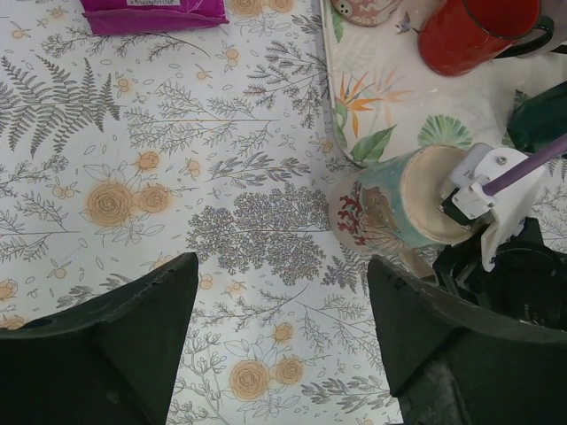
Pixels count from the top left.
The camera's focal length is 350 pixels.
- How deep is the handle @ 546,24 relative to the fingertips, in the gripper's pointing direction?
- Approximately 302 mm
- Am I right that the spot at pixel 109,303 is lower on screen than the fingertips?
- Yes
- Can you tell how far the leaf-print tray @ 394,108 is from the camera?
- Approximately 399 mm
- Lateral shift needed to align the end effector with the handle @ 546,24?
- Right: 271 mm
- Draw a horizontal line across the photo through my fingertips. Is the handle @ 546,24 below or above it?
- Above
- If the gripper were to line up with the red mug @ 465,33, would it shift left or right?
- Right
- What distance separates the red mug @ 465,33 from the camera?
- Approximately 342 mm
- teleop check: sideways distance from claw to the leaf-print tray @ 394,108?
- Right: 127 mm
